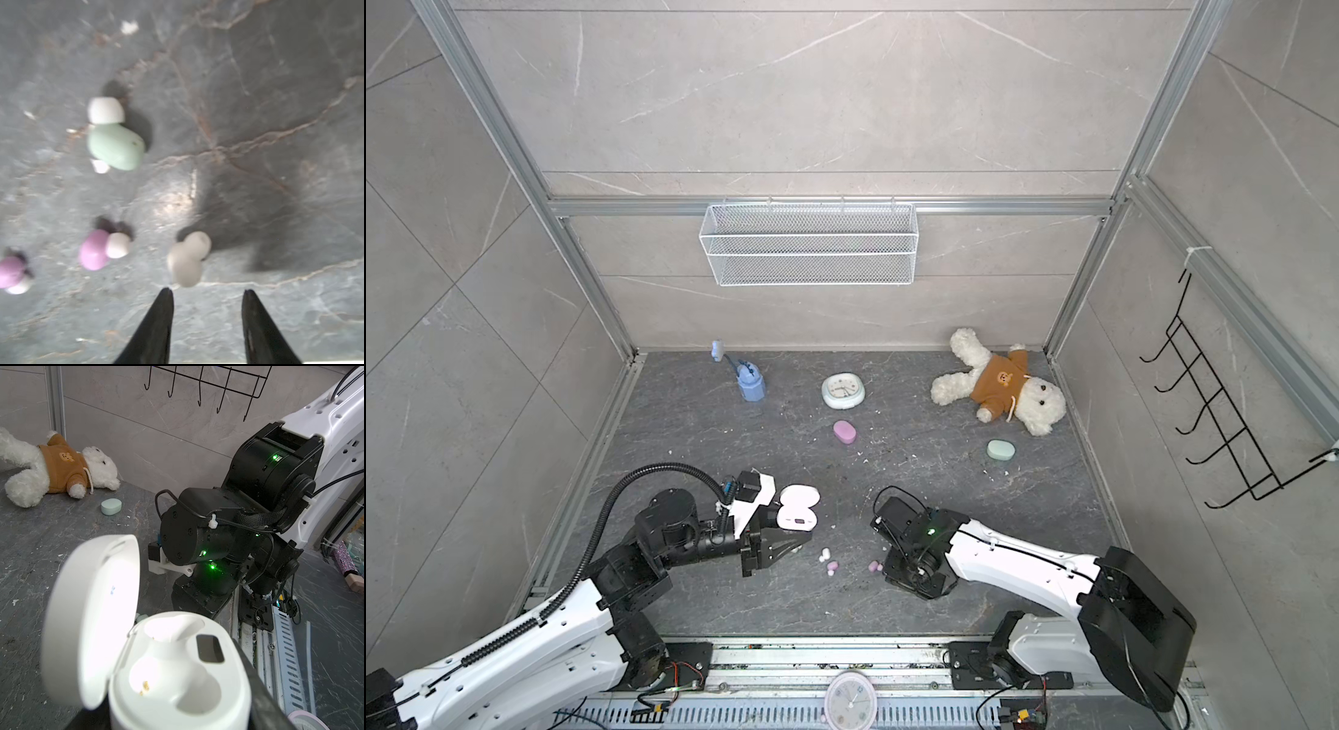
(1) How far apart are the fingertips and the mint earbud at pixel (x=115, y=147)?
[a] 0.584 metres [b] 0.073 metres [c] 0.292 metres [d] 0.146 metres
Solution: b
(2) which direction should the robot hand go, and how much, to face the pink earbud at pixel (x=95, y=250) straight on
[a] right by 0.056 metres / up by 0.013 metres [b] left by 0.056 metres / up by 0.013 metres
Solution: b
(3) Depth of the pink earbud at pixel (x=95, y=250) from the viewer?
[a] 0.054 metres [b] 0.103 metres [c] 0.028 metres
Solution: b
